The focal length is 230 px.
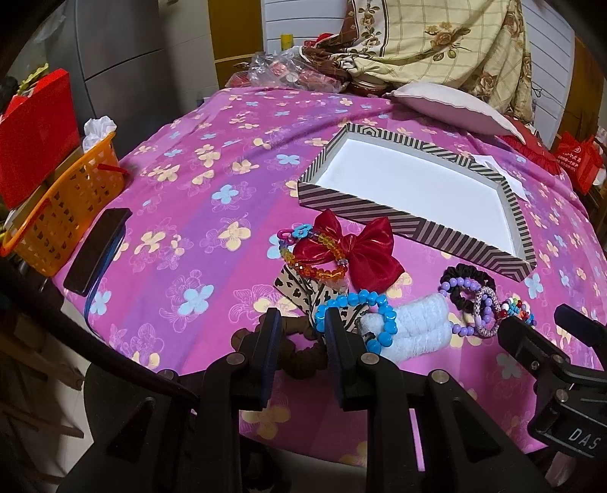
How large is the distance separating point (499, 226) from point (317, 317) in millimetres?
325

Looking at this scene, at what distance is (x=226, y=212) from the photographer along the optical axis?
289 mm

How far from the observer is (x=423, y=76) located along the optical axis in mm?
637

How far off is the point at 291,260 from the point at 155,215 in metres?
0.225

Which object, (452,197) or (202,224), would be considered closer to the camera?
(202,224)

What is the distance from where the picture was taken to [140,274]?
0.232 m

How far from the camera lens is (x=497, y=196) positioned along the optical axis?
316 millimetres

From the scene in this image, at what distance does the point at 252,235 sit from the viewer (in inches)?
10.40

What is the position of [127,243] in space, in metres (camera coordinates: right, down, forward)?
(-0.252, -0.016, 0.263)

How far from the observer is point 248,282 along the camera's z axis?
0.742 ft

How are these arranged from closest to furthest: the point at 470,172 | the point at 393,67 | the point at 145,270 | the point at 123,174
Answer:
the point at 145,270
the point at 470,172
the point at 123,174
the point at 393,67

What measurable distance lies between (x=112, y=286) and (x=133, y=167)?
0.337m

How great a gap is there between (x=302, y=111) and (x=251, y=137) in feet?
0.759

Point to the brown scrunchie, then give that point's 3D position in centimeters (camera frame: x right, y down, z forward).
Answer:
[300, 357], at (-0.3, 7.5, 16.1)

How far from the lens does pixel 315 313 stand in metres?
0.173

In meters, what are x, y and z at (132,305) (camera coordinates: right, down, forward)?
(-0.193, 0.057, 0.206)

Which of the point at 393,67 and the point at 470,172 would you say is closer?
the point at 470,172

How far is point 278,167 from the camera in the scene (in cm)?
35.3
